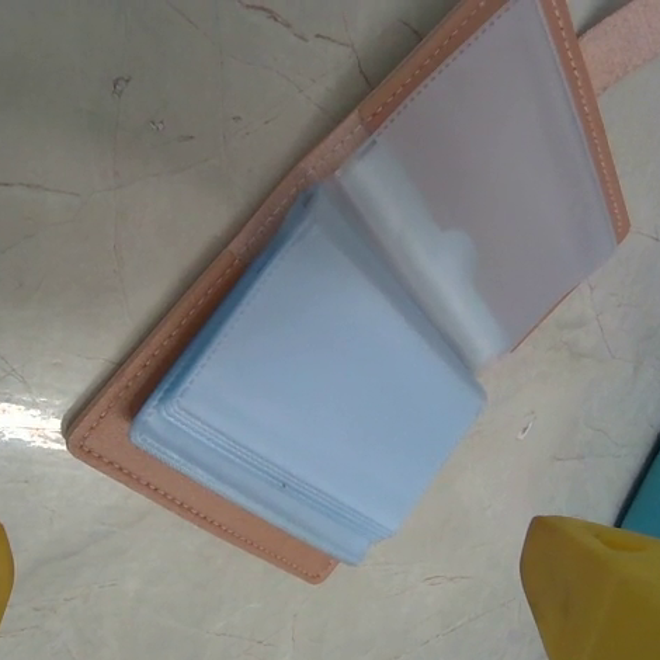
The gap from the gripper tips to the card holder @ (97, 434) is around 54 mm.
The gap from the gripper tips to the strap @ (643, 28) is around 187 mm.
